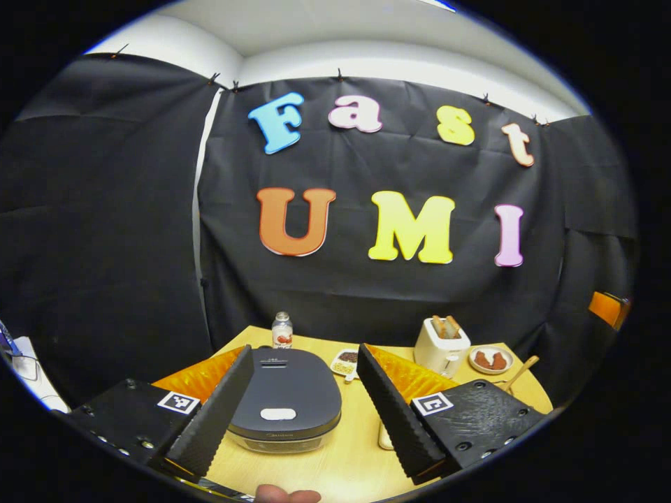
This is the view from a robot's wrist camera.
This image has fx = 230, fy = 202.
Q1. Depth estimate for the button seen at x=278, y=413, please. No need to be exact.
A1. 9 inches

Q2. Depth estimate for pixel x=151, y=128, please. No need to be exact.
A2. 20 inches

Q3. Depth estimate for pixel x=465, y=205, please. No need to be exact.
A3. 31 inches

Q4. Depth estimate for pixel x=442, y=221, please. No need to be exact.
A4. 32 inches

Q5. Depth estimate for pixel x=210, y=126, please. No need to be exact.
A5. 31 inches

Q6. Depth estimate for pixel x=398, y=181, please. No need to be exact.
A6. 33 inches

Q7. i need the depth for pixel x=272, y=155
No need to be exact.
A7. 34 inches

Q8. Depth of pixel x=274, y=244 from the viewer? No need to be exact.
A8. 35 inches

